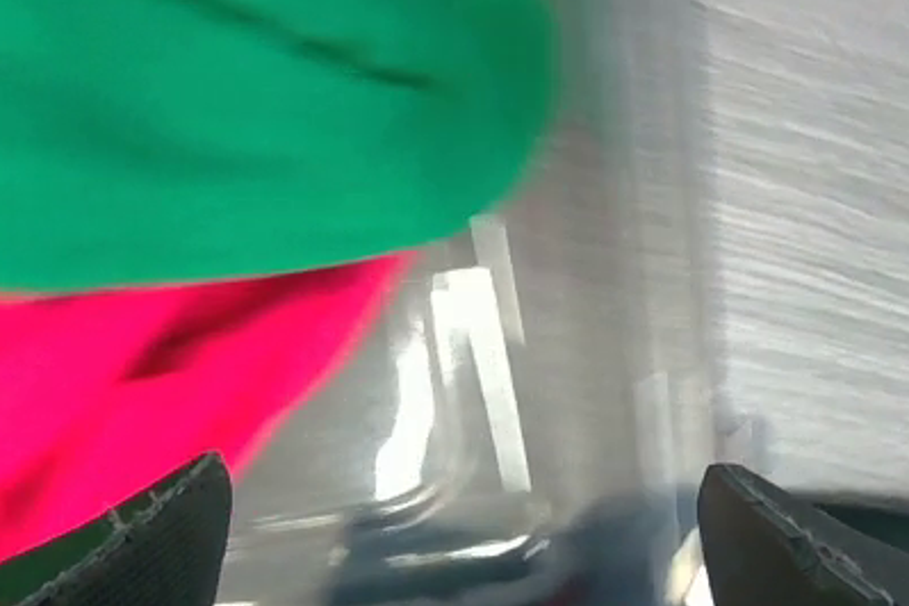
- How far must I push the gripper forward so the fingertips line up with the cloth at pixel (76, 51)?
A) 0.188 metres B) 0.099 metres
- B)
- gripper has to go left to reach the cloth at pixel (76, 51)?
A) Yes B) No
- A)
